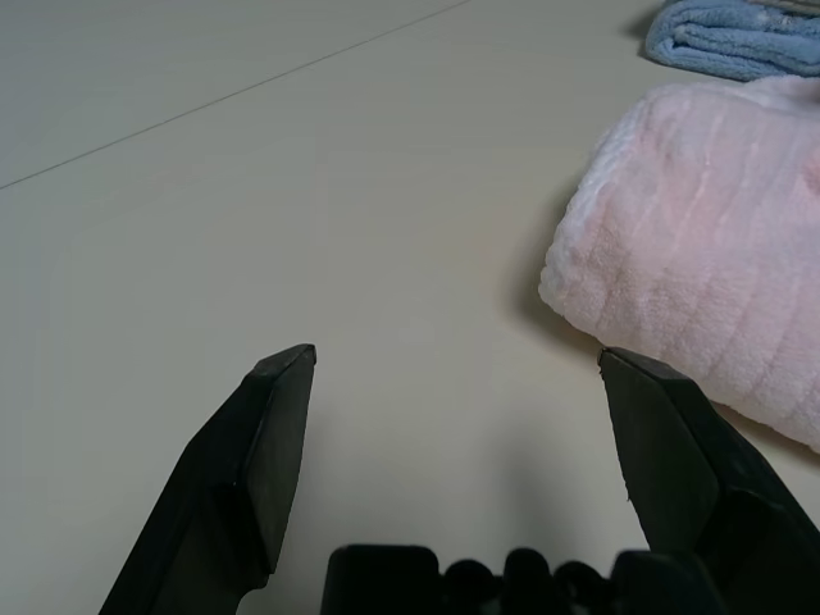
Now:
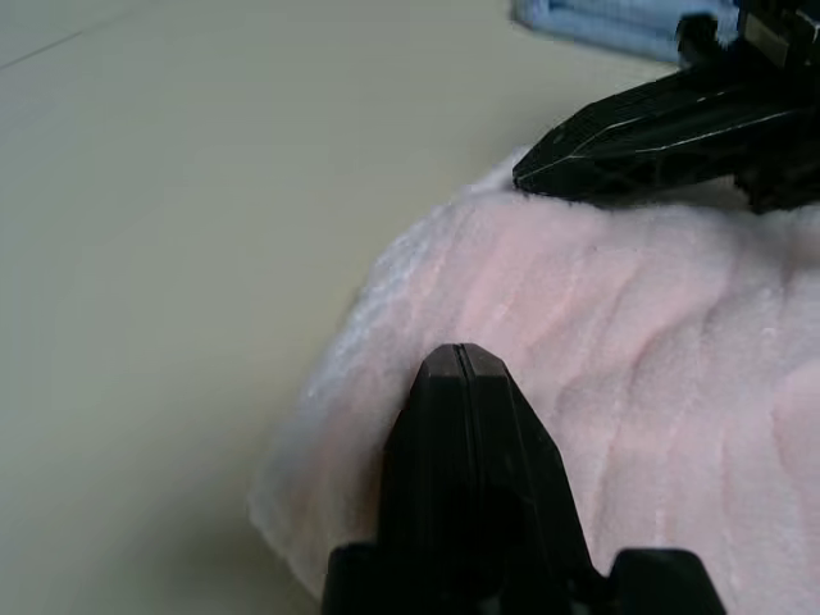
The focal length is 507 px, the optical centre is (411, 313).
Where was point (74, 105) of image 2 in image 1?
[335, 94]
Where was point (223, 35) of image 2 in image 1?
[425, 58]
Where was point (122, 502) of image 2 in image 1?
[429, 290]
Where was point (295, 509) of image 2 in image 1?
[538, 302]
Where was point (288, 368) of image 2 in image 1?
[518, 237]
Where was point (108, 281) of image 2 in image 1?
[387, 187]
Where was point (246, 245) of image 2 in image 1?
[474, 174]
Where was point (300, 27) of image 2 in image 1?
[480, 55]
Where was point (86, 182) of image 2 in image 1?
[356, 136]
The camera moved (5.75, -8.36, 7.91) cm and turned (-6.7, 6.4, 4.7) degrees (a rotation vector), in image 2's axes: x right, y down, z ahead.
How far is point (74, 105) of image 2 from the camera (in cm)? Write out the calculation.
Match in image 1: (335, 94)
Lens distortion: small
Corrected for the turn = (335, 94) rotated by (6.7, -6.4, -4.7) degrees = (247, 23)
Shift in x = 247 − 74 = 173 px
Pixels from centre = 247 − 411 = -164 px
Depth = (focal length × move right − pixels from centre × move ahead) ÷ shift = (507 × 5.75 − (-164) × 7.91) ÷ 173 = (2915.25 − (-1297.24)) ÷ 173 = 4212.49 ÷ 173 = 24.3 cm
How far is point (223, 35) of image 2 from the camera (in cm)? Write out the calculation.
Match in image 1: (425, 58)
Lens distortion: small
Corrected for the turn = (425, 58) rotated by (6.7, -6.4, -4.7) degrees = (342, -21)
Shift in x = 342 − 223 = 119 px
Pixels from centre = 342 − 411 = -69 px
Depth = (focal length × move right − pixels from centre × move ahead) ÷ shift = (507 × 5.75 − (-69) × 7.91) ÷ 119 = (2915.25 − (-545.79)) ÷ 119 = 3461.04 ÷ 119 = 29.1 cm
